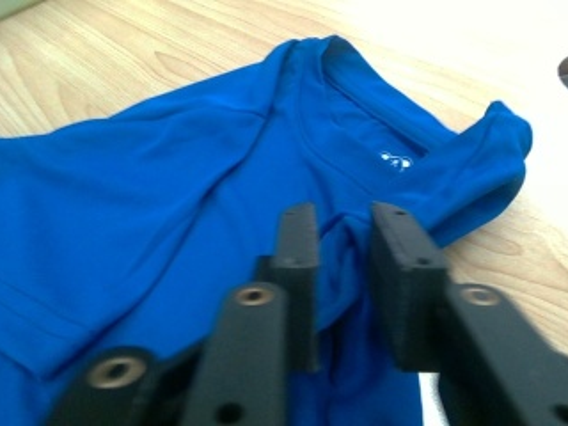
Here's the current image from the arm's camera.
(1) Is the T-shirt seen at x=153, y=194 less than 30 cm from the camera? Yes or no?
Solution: Yes
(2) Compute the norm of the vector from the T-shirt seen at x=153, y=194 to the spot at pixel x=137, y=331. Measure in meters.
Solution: 0.063 m
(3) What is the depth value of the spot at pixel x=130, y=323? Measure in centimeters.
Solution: 14.5 cm
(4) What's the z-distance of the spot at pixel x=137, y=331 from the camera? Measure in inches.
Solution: 5.6 in
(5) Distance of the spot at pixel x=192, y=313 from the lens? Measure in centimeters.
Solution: 14.5 cm
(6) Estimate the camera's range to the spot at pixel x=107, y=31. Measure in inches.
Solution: 10.4 in
